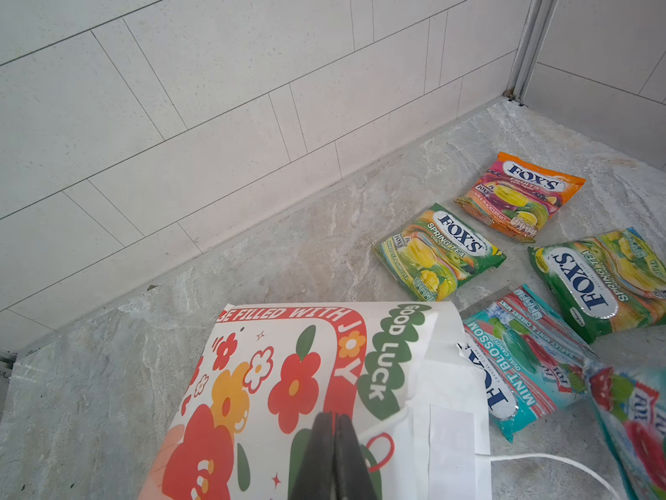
**Question:** From the camera, how far is the spot at pixel [505, 36] in centimeters?
**Answer:** 60.1 cm

**Question:** From the camera, how far is the spot at pixel [402, 271] in centimeters?
**Answer:** 41.0 cm

**Question:** From the camera, how far is the spot at pixel [493, 165] in centimeters?
**Answer:** 50.1 cm

**Question:** From the camera, how far is the spot at pixel [363, 148] in centimeters?
**Answer:** 60.8 cm

